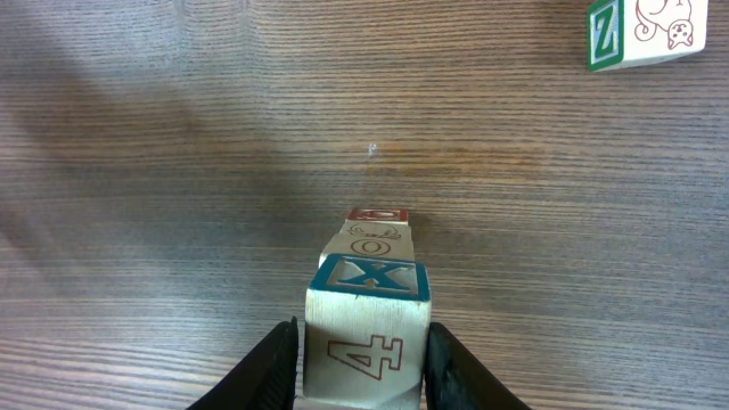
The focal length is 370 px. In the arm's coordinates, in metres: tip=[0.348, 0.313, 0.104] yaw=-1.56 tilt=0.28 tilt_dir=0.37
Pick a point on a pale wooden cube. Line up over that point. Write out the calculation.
Pale wooden cube: at (368, 294)
Where the gripper would land: (360, 339)
Error right in the image ~ 0.003 m
Error up in the image ~ 0.015 m
Image right, in the arm's axes = (cos(yaw), sin(yaw)) = (cos(-1.56), sin(-1.56)) = (0.011, -1.000)
Image up, in the arm's axes = (-sin(yaw), cos(yaw)) = (1.000, 0.011)
Move = error right * image right + error up * image up = 0.003 * (0.011, -1.000) + 0.015 * (1.000, 0.011) = (0.015, -0.003) m
New position = tip + move = (0.348, 0.313) + (0.015, -0.003) = (0.363, 0.310) m
Distance to move = sqrt(0.015**2 + (-0.003)**2) = 0.015 m
Lined up to begin with (within 0.02 m)? 0.015 < 0.02, so yes
